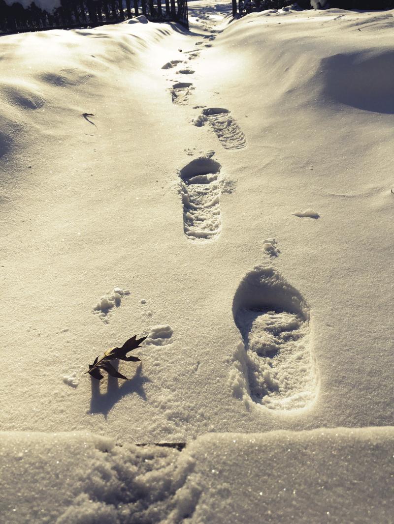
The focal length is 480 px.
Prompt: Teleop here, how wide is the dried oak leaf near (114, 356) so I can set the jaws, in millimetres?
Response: approximately 58 millimetres

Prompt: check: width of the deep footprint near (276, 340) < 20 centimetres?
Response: yep

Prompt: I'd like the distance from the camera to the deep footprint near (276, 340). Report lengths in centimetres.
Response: approximately 84.4 centimetres

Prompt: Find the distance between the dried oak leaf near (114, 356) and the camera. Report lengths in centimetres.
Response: approximately 76.5 centimetres

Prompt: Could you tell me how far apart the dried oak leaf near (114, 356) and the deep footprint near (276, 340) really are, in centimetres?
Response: approximately 28.3 centimetres

